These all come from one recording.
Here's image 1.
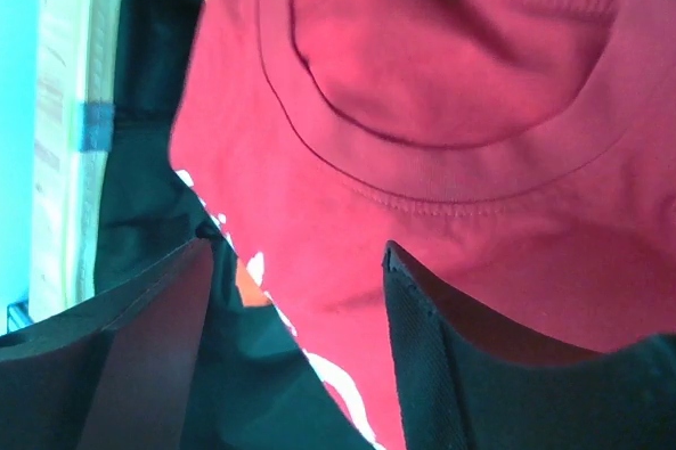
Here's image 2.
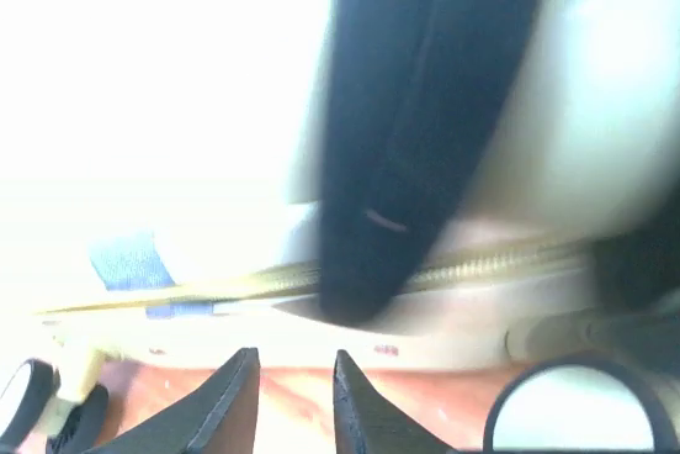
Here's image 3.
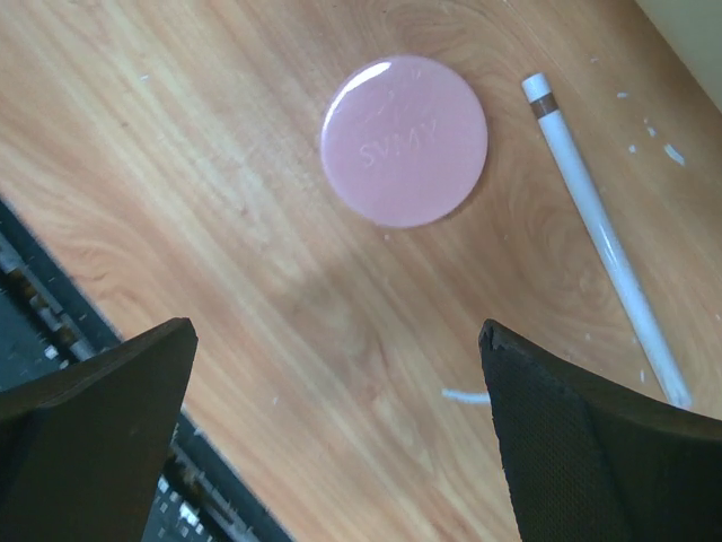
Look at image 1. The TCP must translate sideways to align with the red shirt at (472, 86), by 62 millimeters to the right.
